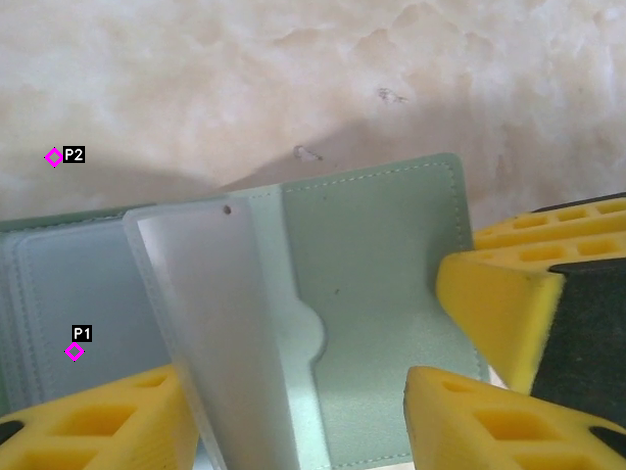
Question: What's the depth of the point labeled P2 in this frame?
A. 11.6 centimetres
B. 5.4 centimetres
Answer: A

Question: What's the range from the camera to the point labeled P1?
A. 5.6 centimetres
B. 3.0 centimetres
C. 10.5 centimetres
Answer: C

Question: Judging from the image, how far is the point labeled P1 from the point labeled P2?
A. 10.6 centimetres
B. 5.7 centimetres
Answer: B

